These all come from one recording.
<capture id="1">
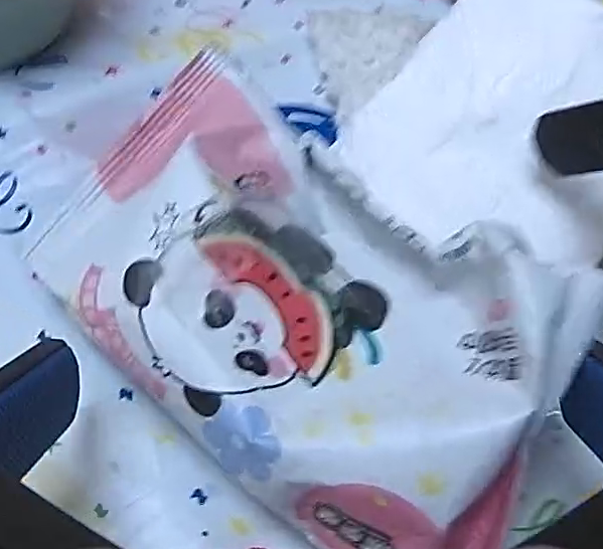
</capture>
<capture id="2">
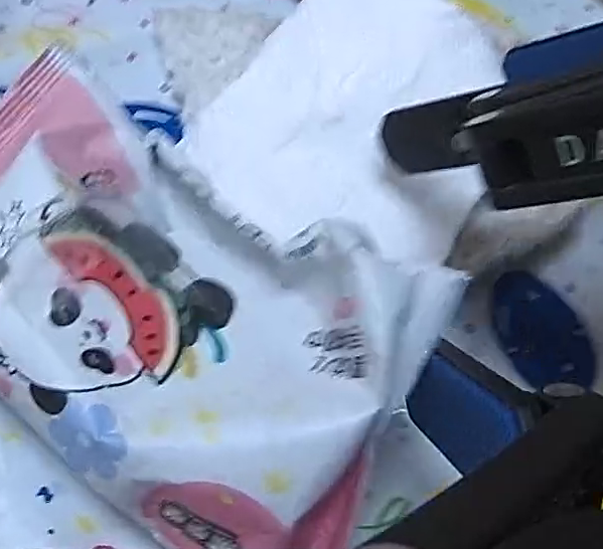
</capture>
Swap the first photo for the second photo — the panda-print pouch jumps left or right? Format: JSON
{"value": "left"}
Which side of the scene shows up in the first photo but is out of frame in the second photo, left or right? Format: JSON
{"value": "left"}
